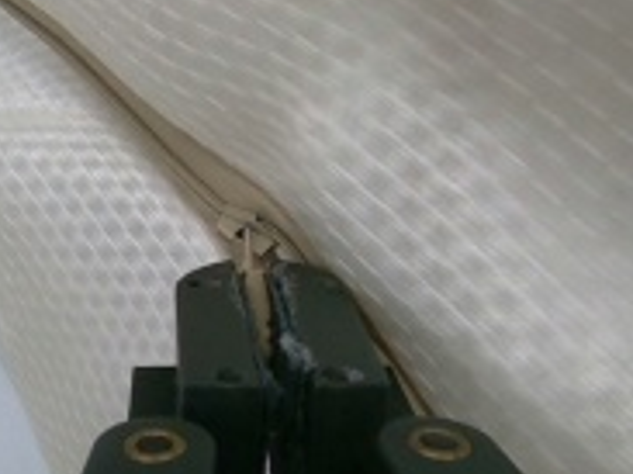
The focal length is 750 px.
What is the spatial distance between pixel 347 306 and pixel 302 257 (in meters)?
0.02

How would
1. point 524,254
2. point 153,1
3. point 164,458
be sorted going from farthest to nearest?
point 153,1 > point 524,254 > point 164,458

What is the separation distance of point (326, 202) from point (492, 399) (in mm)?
34

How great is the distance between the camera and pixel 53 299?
13.8cm

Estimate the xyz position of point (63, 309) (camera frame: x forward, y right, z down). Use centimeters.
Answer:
(13.7, -4.8, 1.4)

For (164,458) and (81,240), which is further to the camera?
(81,240)

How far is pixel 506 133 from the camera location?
99 mm

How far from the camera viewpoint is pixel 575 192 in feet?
0.33

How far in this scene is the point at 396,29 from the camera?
0.12 meters

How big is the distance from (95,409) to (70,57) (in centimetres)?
7.6

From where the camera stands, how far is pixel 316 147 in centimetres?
10.3

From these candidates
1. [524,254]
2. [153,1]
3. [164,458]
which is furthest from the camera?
[153,1]

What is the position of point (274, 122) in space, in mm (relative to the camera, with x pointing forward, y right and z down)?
(109, -6, -16)

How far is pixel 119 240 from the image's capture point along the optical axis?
0.13m

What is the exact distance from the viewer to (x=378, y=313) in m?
0.10

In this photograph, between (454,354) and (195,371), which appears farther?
(454,354)

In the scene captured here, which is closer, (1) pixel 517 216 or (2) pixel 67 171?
(1) pixel 517 216

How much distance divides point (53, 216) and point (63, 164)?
0.01 metres

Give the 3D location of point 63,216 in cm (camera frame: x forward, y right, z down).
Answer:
(13.8, -4.8, -0.4)

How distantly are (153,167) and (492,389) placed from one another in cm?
7.0

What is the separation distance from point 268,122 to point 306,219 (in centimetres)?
1.5

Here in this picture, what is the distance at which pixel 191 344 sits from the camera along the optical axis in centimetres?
8.3

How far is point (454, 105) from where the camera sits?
0.10m
